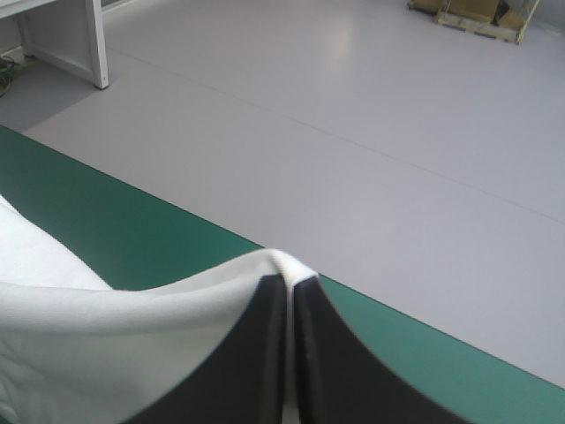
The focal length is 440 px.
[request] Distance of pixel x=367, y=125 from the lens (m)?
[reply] 2.527 meters.
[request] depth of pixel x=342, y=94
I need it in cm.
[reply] 277.9 centimeters.
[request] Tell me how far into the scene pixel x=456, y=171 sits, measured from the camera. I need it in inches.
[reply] 91.0 inches.
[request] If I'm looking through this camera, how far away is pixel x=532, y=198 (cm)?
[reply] 224.4 centimeters.
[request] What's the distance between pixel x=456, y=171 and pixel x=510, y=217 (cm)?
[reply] 35.7 centimeters.
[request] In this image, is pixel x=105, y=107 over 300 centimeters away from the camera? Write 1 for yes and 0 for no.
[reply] 0
